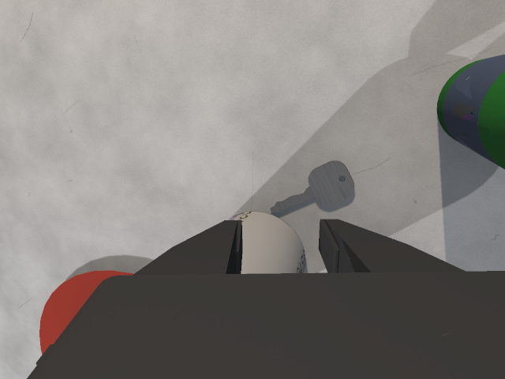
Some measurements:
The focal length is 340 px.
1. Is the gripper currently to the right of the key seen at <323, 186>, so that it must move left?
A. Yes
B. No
B
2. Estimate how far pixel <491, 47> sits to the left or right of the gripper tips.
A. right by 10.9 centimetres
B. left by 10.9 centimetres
A
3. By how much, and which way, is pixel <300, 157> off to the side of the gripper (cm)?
Right by 1.8 centimetres
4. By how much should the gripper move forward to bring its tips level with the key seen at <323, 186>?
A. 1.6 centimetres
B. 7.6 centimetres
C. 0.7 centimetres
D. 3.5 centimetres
B
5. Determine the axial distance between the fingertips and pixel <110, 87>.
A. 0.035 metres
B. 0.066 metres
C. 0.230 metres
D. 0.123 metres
D
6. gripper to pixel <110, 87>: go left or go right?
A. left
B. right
A
